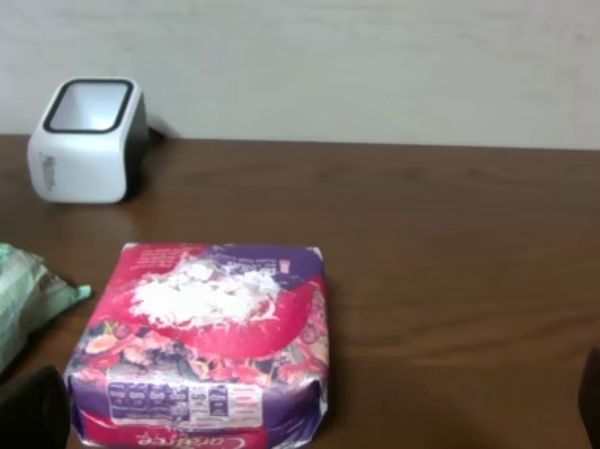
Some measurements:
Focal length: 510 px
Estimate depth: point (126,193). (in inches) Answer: Close to 18.8 in.
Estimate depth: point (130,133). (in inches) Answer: Close to 19.0 in.
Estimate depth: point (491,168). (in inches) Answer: Close to 22.1 in.
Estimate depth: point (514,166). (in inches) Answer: Close to 22.2 in.
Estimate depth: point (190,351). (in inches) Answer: Close to 10.0 in.
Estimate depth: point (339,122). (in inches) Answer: Close to 23.7 in.
